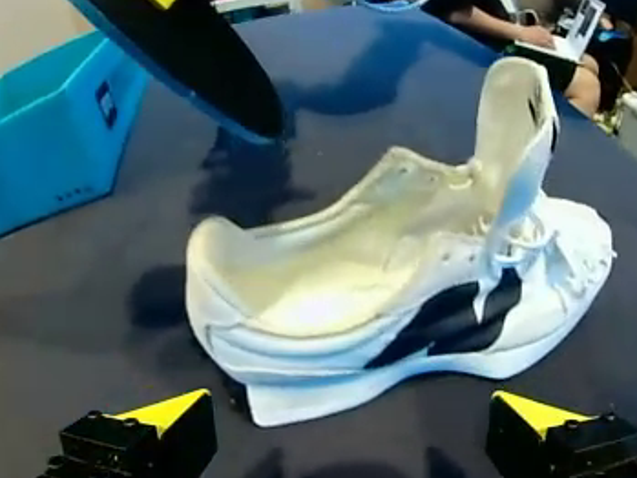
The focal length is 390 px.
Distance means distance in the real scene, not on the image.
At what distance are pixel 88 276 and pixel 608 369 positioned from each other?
441mm

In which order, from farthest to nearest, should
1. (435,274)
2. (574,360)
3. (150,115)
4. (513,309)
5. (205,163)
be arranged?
(150,115) → (205,163) → (574,360) → (513,309) → (435,274)

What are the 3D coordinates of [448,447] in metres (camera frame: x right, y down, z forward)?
(0.074, 0.123, 0.193)

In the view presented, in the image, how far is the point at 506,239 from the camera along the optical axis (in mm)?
168

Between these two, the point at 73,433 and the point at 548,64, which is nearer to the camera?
the point at 73,433

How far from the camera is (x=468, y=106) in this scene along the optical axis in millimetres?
460

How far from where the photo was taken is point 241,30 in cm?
81.8

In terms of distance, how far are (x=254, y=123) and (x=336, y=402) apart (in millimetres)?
156

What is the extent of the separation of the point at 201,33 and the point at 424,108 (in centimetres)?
38.1

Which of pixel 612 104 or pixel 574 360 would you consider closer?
pixel 574 360

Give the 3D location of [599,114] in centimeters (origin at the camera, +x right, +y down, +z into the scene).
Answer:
(175.2, -82.0, 187.6)

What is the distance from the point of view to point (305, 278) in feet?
0.72

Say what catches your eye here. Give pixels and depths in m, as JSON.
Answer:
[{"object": "tongue", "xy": [517, 123], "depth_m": 0.165}]

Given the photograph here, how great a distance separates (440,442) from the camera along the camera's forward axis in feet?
0.65

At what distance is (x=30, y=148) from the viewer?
1.065ft

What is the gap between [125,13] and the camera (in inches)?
3.94

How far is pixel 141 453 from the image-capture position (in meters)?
0.07

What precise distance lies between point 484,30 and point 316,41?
29.69 inches
